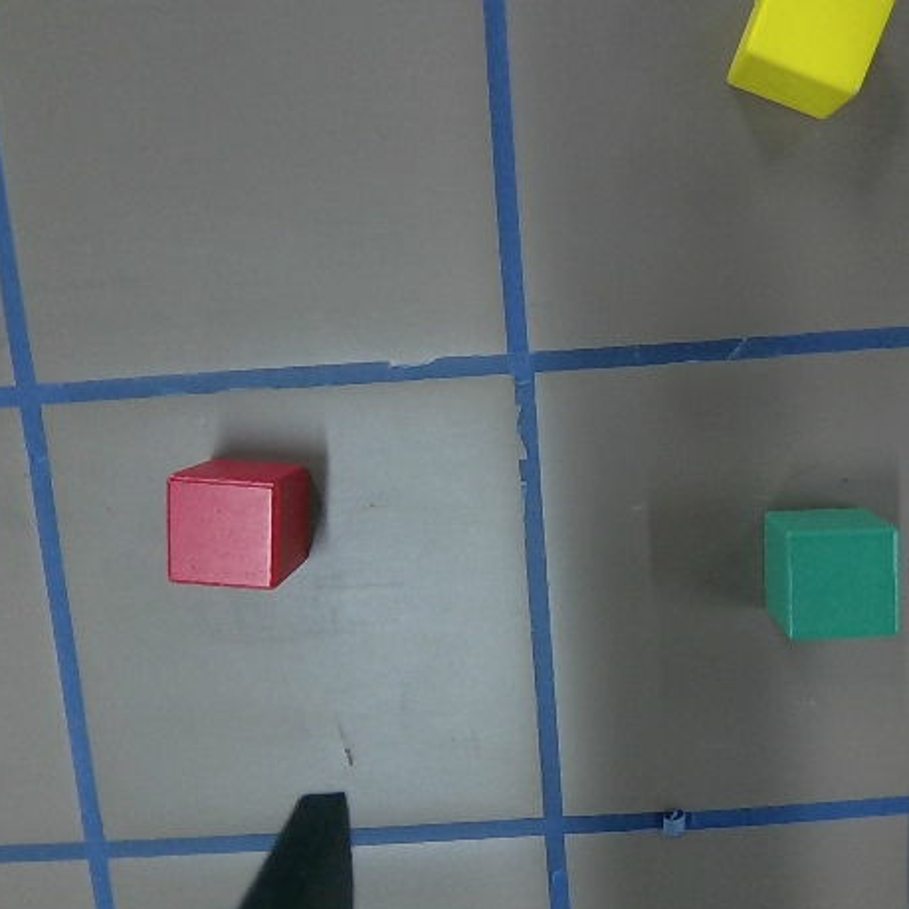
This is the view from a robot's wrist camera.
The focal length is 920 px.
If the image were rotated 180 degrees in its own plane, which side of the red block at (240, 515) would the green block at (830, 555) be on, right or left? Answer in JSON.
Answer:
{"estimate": "left"}
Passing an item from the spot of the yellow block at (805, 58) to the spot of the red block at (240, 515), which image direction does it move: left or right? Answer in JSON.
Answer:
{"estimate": "left"}
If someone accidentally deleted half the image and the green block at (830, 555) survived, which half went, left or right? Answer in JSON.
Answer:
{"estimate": "left"}
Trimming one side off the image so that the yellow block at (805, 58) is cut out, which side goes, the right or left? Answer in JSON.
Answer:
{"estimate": "right"}
